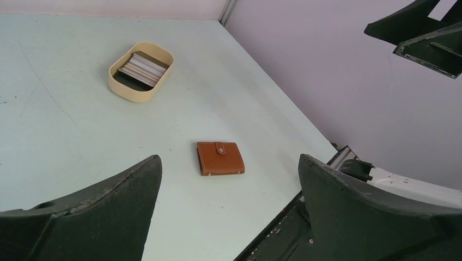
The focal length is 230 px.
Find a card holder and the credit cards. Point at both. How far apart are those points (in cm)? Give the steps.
Card holder: at (220, 157), depth ≈ 52.3 cm
Credit cards: at (143, 68), depth ≈ 56.1 cm
Gap across the image ≈ 28.3 cm
Depth gap = 56.1 − 52.3 = 3.8 cm
Straight-line distance = √(gap across the image² + depth gap²) = √(28.3² + 3.8²) = 28.6 cm
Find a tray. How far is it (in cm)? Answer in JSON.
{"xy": [131, 94], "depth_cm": 50.3}
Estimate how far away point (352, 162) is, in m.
0.545
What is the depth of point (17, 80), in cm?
43.4
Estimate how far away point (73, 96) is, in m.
0.468
